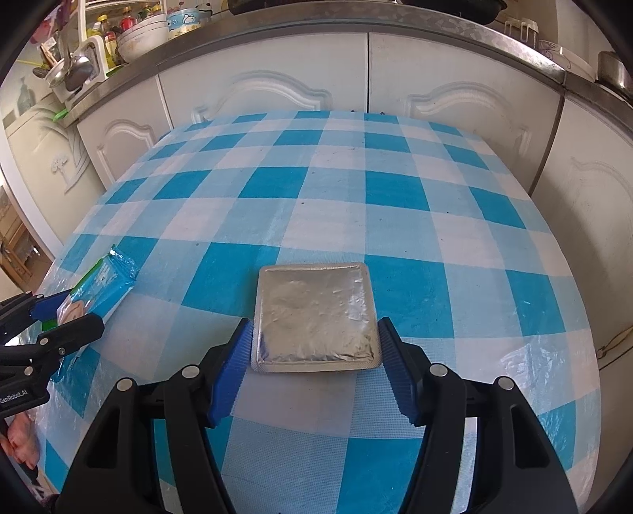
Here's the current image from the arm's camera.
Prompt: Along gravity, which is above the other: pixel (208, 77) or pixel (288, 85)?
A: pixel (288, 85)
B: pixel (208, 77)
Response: B

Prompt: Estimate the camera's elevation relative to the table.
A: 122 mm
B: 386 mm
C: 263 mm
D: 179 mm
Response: A

